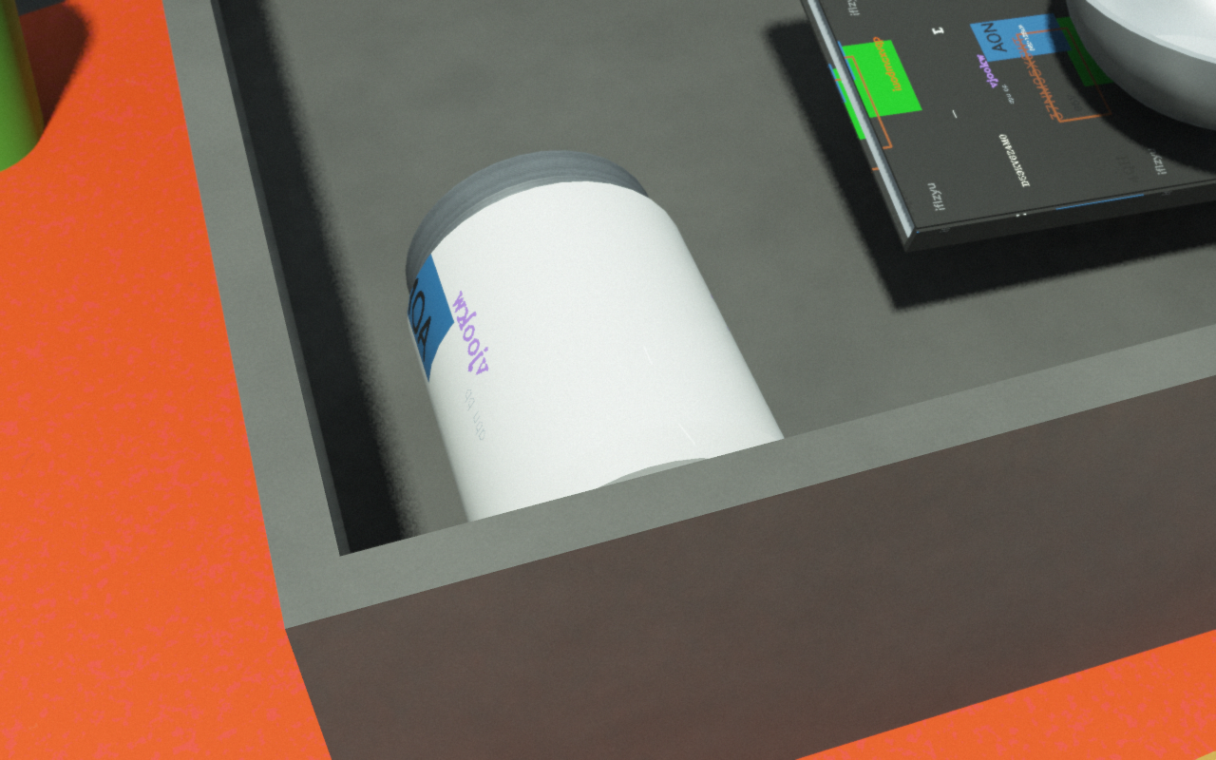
larger camera distance the point at column 1133, row 303 or the jar @ column 569, row 335: the point at column 1133, row 303
the point at column 890, row 406 depth value: 17.4 inches
distance from camera to the point at column 810, row 745: 14.5 inches
far object the point at column 750, row 532 vs the point at column 769, row 716: the point at column 769, row 716
